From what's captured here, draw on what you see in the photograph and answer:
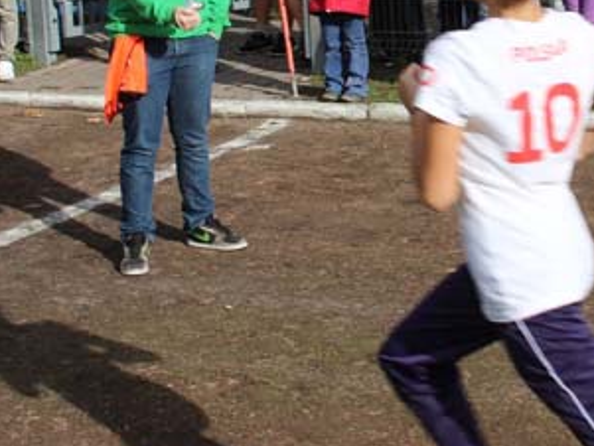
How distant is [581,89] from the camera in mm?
3902

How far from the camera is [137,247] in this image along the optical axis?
25.2 ft

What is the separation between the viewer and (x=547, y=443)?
211 inches

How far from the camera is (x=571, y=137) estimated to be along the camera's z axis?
390 cm

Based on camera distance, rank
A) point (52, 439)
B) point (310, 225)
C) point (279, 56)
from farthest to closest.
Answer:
point (279, 56) → point (310, 225) → point (52, 439)

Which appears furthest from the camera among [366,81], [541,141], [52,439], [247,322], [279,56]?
[279,56]

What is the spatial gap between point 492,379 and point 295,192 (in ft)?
11.2

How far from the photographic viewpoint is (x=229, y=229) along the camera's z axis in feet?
26.9

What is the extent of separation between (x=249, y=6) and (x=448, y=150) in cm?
1289

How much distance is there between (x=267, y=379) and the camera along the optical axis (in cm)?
609

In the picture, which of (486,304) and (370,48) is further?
(370,48)

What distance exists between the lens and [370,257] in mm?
7760

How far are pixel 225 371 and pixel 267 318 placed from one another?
70 cm

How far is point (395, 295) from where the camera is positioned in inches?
282

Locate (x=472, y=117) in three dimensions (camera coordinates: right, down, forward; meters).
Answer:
(0.42, -0.25, 3.78)

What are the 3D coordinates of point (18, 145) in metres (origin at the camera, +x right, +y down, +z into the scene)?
(-1.93, -0.54, 10.97)

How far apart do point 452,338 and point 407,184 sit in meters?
5.17

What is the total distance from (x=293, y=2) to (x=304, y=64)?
0.98 meters

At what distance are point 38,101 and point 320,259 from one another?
530 centimetres

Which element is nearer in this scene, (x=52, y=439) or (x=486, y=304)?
(x=486, y=304)

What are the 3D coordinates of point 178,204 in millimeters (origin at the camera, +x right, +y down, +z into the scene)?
(-669, -106, 8960)

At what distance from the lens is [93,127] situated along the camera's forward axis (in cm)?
1147

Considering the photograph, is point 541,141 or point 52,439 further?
point 52,439
